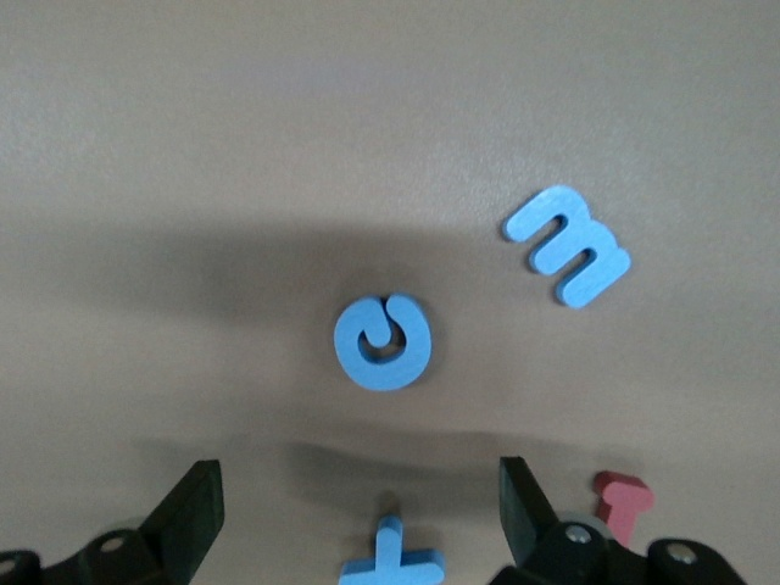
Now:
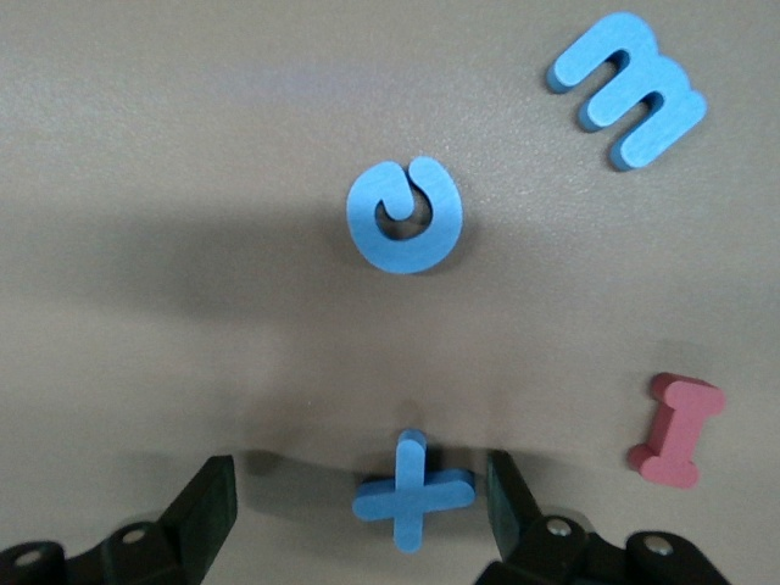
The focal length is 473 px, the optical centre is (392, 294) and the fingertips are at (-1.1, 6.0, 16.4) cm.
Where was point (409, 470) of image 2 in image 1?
[387, 553]
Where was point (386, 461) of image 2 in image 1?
[368, 541]
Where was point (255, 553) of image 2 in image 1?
out of view
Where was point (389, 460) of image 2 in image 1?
[370, 541]
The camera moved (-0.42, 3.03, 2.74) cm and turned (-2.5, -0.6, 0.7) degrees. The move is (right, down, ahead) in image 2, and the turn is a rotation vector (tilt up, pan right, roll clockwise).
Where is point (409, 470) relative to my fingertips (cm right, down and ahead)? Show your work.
Same point in image 1: (387, 553)
Lens distortion: small
Without the rotation = (387, 553) rotated by (2.5, 0.6, -0.7) degrees = (395, 527)
Shift in y = 527 - 470 = 57 px
Pixels from centre = 527 - 294 = 233 px
Depth = (focal length · move down - pixels from centre · move ahead) / shift = (473 · 3.03 - 233 · 2.74) / 57 = (1433.19 - 638.42) / 57 = 794.77 / 57 = 13.9 cm
Right of the camera = (x - centre x) · depth / focal length = (409 - 392) · 13.9 / 473 = 0.5 cm
Down from the camera = (y - centre y) · depth / focal length = (470 - 294) · 13.9 / 473 = 5.2 cm
Offset = (right, down, depth) - fingertips = (0.5, 5.2, 13.9) - (-1.1, 6.0, 16.4) = (1.6, -0.8, -2.5) cm
Between the fingers? maybe
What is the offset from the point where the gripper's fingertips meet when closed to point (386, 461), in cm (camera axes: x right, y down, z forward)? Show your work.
Same point in image 1: (368, 541)
Lens distortion: small
Without the rotation = (368, 541) rotated by (2.5, 0.6, -0.7) degrees = (376, 515)
Shift in y = 515 - 461 = 54 px
Pixels from centre = 515 - 294 = 221 px
Depth = (focal length · move down - pixels from centre · move ahead) / shift = (473 · 3.03 - 221 · 2.74) / 54 = (1433.19 - 605.54) / 54 = 827.65 / 54 = 15.3 cm
Right of the camera = (x - centre x) · depth / focal length = (386 - 392) · 15.3 / 473 = -0.2 cm
Down from the camera = (y - centre y) · depth / focal length = (461 - 294) · 15.3 / 473 = 5.4 cm
Offset = (right, down, depth) - fingertips = (-0.2, 5.4, 15.3) - (-1.1, 6.0, 16.4) = (0.9, -0.6, -1.1) cm
Between the fingers? yes
